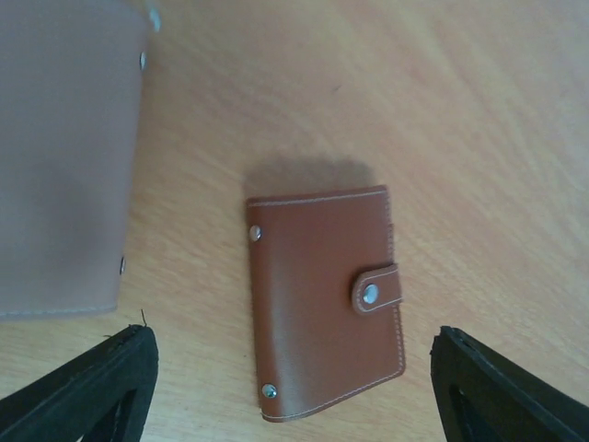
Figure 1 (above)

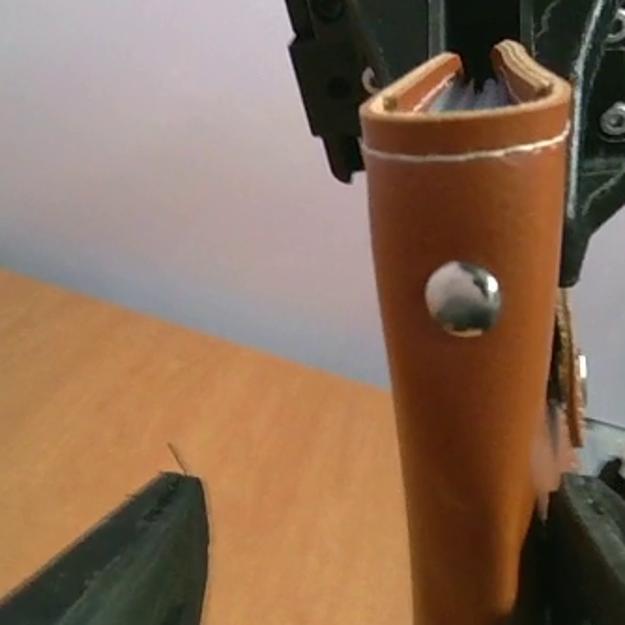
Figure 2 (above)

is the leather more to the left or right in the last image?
right
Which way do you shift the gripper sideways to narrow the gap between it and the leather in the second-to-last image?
left
